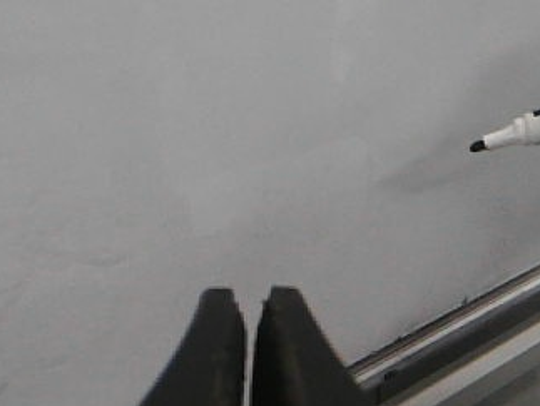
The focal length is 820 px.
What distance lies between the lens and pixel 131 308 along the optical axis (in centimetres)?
34.7

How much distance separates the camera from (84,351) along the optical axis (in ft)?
1.12

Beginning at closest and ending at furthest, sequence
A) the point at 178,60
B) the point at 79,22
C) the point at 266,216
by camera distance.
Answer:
the point at 79,22 < the point at 178,60 < the point at 266,216

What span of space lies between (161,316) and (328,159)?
0.338 ft

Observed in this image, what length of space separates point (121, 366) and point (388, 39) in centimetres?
18.8

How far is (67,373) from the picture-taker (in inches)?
13.40

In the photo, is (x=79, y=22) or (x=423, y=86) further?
(x=423, y=86)

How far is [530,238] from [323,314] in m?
0.15

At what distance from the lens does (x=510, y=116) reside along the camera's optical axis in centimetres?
44.8

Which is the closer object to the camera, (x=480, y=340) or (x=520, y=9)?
(x=520, y=9)

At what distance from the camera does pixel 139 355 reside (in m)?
0.36

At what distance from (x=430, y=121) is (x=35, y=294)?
8.21 inches

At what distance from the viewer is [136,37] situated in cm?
30.4

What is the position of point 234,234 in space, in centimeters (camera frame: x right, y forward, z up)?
(-1.5, 36.5, -1.4)

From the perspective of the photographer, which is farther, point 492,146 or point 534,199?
point 534,199

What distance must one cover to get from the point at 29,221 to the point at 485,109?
0.25m

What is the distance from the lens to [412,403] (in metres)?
0.49

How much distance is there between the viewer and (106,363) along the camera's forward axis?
13.79 inches

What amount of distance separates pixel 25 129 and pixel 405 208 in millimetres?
206

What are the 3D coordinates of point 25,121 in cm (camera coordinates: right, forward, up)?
(-8.7, 29.1, 2.9)

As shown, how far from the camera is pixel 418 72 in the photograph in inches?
15.64

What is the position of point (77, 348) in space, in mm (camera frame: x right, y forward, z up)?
(-77, 339, -58)

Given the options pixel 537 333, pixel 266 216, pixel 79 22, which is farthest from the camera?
pixel 537 333
